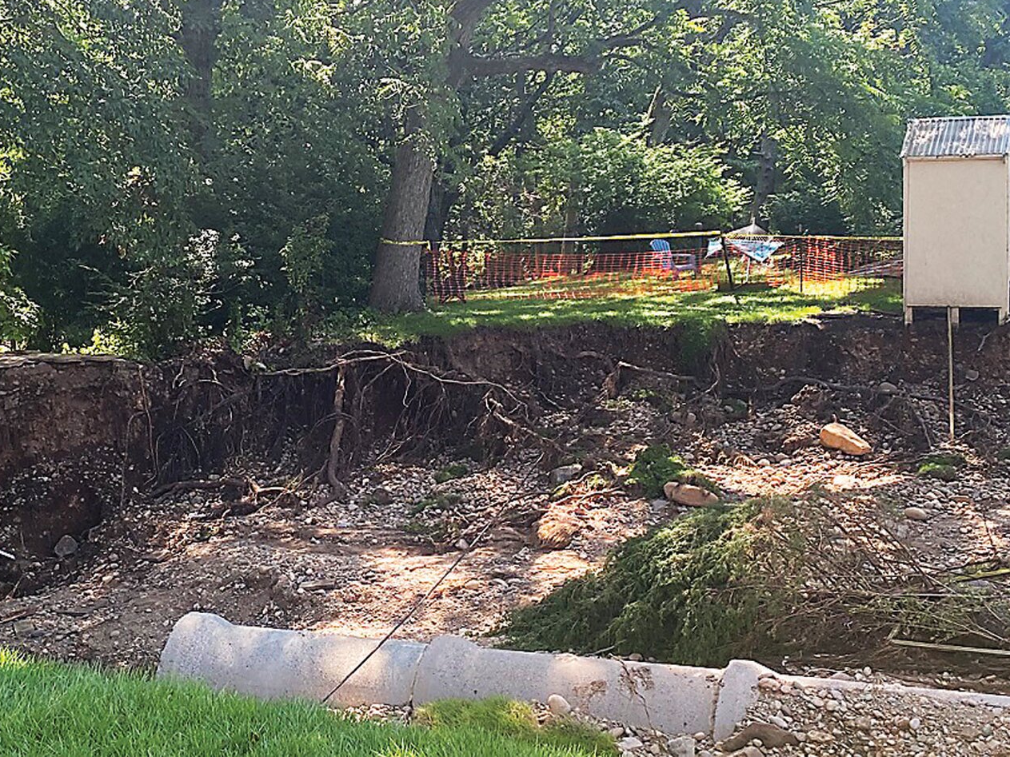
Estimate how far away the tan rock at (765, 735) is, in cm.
455.5
